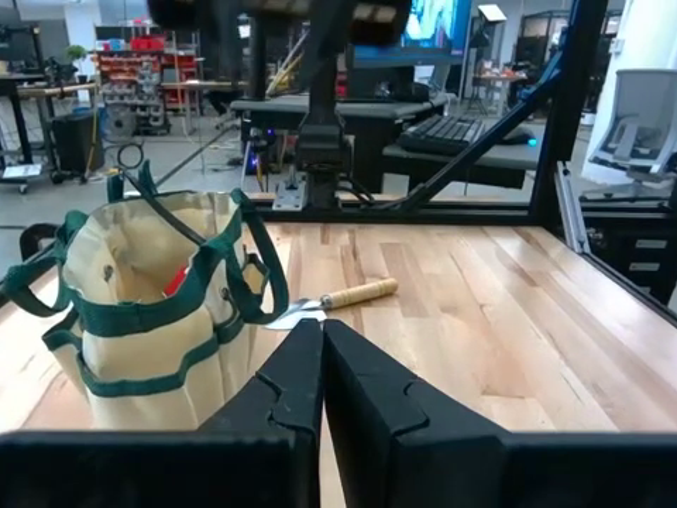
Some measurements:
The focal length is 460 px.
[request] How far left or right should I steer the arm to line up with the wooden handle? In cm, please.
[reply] 7.7 to the right
